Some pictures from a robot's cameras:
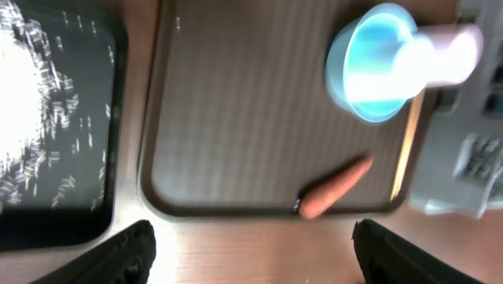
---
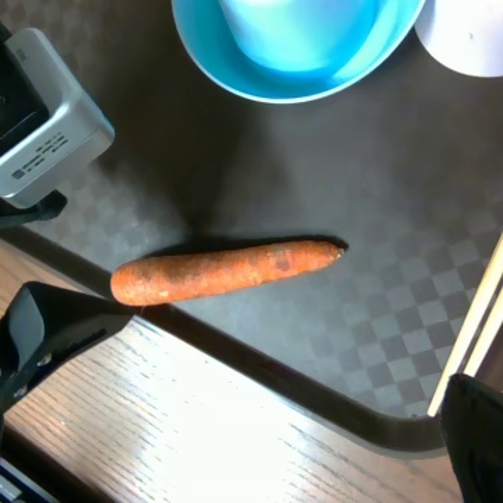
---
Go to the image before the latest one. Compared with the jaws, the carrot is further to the right in the image.
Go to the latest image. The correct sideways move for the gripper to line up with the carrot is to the left.
